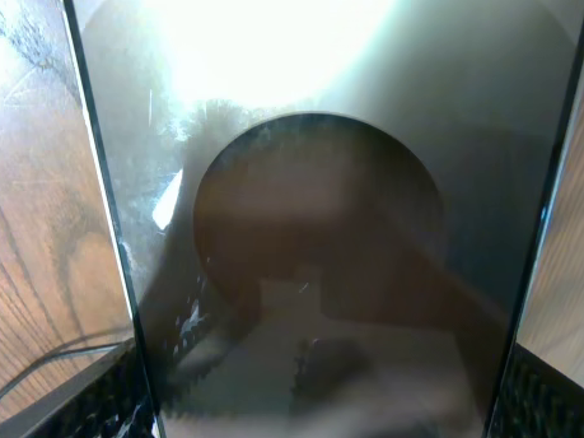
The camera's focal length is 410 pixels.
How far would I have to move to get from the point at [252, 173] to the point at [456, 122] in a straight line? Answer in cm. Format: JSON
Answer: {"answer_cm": 3.7}
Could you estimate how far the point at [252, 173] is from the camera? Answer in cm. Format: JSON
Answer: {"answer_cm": 7.6}
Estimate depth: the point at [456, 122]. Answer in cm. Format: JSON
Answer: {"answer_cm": 7.1}
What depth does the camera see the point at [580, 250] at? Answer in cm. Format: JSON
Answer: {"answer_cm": 32.1}
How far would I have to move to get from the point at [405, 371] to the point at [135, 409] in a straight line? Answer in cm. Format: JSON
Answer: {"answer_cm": 5.5}
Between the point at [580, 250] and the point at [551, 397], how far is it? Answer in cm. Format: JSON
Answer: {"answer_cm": 32.0}
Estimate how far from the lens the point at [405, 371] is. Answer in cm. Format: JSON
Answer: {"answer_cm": 8.5}
